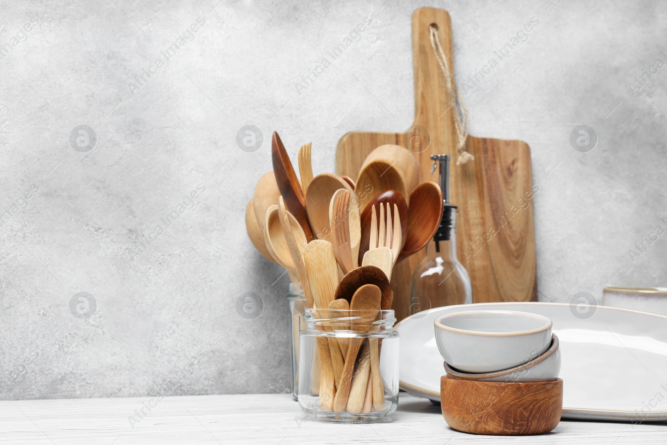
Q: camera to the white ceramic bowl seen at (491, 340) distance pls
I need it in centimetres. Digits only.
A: 71.1
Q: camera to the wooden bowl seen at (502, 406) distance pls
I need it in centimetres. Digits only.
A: 71.6
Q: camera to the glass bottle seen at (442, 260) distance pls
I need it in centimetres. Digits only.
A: 97.2
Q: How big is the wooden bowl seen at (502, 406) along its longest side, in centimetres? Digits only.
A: 10.7
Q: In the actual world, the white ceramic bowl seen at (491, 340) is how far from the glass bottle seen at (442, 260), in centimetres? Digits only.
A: 26.8
